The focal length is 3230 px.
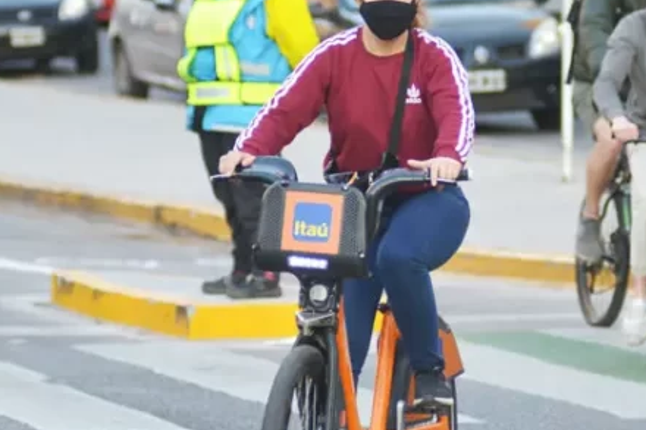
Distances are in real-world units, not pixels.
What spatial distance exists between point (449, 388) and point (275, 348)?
5.57 metres

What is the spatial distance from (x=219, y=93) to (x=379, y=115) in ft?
20.7

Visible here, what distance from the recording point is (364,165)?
8563 mm

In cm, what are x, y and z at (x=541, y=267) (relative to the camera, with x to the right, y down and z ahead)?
(114, 28, 1682)

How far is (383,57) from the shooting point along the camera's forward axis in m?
8.56

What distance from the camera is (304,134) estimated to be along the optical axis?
83.1 ft

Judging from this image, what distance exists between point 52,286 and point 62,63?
22.9 metres

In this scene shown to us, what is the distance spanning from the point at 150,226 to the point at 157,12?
9.59 meters

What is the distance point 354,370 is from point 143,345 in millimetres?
6007

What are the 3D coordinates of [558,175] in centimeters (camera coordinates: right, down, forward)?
(156, -26, 2140)

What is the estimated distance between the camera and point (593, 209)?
13.9 m

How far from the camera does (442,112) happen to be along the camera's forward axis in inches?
332

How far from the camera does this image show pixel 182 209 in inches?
798

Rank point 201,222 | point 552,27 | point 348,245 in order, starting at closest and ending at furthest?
point 348,245, point 201,222, point 552,27

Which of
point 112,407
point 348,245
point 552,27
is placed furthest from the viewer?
point 552,27

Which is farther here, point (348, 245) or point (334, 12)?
point (334, 12)

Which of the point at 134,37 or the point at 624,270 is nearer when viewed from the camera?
the point at 624,270

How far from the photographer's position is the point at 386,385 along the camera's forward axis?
8492mm

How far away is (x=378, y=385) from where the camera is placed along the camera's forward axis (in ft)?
27.9

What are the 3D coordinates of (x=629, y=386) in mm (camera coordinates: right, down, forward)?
(1199, 673, 12624)

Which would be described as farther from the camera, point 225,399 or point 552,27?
point 552,27

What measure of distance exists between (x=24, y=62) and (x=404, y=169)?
30.4 metres

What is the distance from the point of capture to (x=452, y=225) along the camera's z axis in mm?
8493
